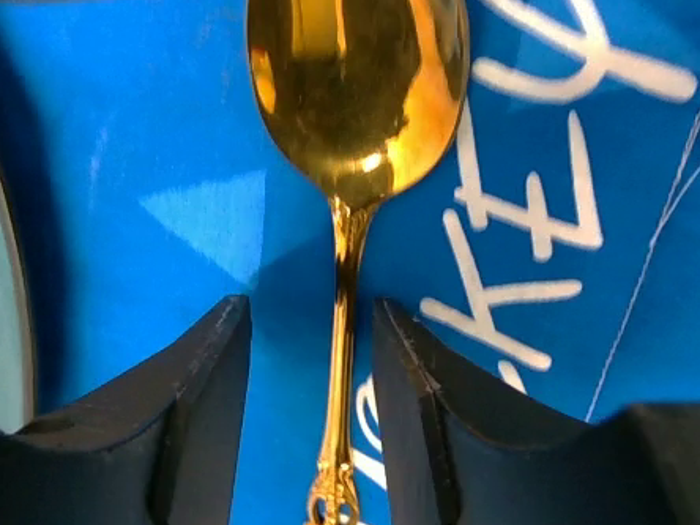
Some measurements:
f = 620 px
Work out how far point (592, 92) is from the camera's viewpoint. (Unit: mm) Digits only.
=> 117
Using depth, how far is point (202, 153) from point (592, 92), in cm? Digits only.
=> 8.3
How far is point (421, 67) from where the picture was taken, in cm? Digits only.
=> 11.1
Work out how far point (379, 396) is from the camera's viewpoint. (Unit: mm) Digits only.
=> 148
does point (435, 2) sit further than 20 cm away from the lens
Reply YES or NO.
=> NO
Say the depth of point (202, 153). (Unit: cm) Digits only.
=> 14.0
